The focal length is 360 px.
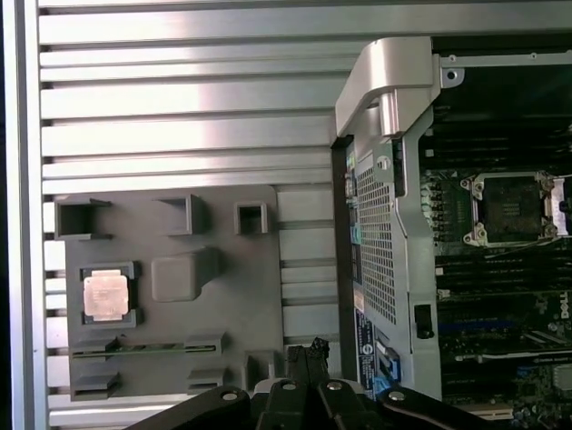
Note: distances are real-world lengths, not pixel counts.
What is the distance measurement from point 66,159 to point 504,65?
398mm

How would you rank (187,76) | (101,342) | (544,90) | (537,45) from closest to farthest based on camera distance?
(537,45)
(544,90)
(101,342)
(187,76)

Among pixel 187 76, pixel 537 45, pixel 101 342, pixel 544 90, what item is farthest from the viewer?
pixel 187 76

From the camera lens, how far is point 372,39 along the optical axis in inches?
15.19

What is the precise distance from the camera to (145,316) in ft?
1.189

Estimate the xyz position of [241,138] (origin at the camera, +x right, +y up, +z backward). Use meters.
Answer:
(-0.047, 0.080, -0.379)

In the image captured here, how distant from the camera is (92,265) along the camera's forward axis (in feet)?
1.153

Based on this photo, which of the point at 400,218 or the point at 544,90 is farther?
the point at 544,90

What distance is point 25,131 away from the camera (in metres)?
0.377

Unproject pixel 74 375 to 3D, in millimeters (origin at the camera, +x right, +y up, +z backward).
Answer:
(-214, -163, -357)

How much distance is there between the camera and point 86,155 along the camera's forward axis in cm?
37.5

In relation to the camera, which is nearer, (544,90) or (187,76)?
(544,90)

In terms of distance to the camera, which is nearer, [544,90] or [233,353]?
[544,90]

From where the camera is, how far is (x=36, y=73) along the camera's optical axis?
1.235 feet

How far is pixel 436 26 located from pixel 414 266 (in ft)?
1.009

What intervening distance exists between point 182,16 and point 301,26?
0.421 feet

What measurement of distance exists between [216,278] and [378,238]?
7.02 inches

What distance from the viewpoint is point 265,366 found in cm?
35.8

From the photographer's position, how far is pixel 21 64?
37.9cm

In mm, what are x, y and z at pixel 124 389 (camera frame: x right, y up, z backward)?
(-164, -177, -358)

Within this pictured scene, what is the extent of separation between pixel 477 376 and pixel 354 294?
5.86 inches

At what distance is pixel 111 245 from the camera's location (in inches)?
14.39

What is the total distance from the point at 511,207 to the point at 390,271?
20.6 centimetres
